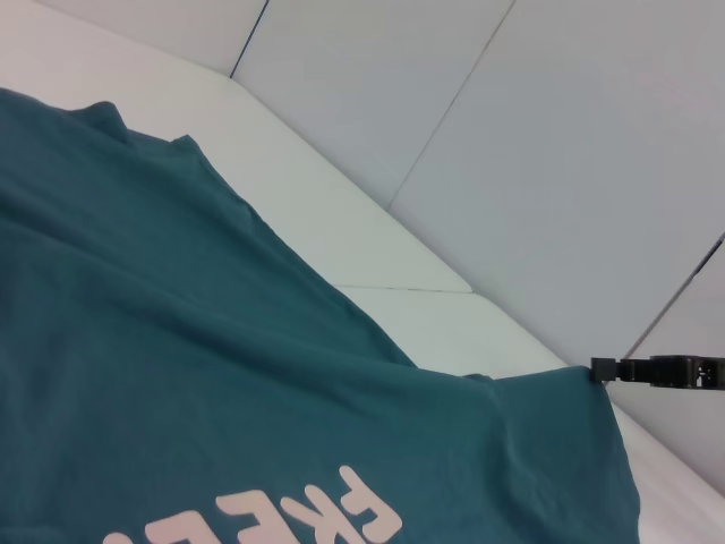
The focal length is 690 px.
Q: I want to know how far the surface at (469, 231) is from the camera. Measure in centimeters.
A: 92.0
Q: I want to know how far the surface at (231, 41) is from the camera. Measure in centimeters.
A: 112.7
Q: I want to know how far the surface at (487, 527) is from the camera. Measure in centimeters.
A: 42.3
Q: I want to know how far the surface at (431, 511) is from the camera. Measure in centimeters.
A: 40.8
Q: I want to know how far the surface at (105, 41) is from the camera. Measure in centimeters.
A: 90.9
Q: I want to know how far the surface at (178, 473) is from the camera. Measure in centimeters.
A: 32.3
